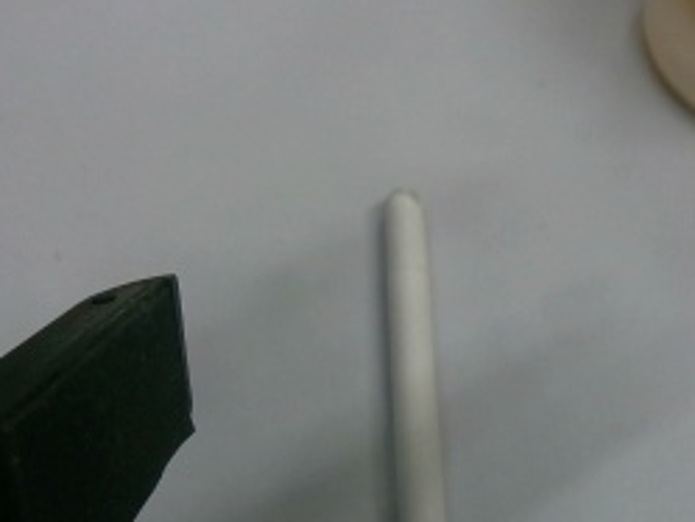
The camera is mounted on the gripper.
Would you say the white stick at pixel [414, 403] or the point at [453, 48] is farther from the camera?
point at [453, 48]
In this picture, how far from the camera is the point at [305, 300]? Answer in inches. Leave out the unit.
7.5
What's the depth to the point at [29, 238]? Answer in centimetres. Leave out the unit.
19.9
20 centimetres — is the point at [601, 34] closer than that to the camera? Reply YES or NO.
NO
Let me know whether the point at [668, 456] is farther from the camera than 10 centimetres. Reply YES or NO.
YES
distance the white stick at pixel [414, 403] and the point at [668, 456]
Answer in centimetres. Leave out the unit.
7.9
